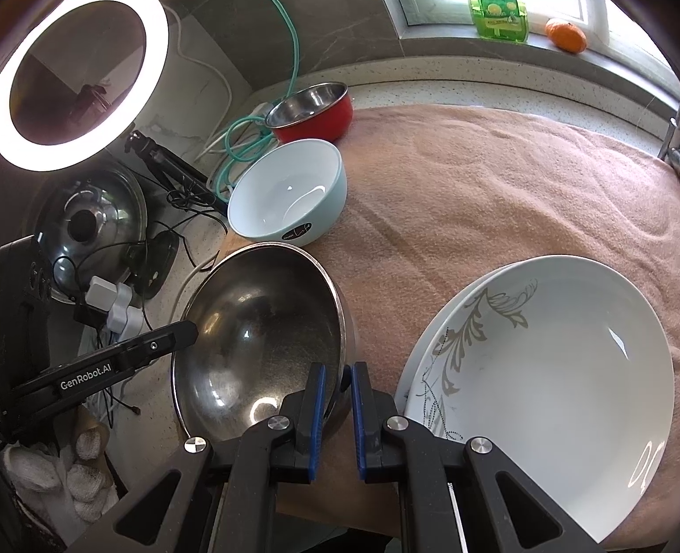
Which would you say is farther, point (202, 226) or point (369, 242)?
point (202, 226)

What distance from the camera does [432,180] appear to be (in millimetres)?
228

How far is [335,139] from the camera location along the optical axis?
301 millimetres

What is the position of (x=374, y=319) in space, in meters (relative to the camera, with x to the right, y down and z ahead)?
(0.025, 0.032, 0.200)

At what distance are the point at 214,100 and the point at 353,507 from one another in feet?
2.214

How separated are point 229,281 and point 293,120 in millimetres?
250

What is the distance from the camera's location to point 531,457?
0.337 ft

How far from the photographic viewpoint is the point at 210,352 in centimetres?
18.0

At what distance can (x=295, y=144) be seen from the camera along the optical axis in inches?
9.32

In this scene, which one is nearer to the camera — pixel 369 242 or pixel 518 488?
pixel 518 488

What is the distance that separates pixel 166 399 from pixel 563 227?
1.596ft

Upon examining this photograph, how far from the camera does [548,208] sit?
174mm

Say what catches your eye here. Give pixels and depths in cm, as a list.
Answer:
- white plates (556, 377): 11.6 cm

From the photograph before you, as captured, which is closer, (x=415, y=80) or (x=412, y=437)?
(x=412, y=437)

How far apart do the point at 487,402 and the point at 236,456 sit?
133 millimetres

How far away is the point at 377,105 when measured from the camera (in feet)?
1.244

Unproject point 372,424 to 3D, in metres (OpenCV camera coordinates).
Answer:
(0.010, 0.045, 0.075)

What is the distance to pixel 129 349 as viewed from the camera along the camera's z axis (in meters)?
0.119
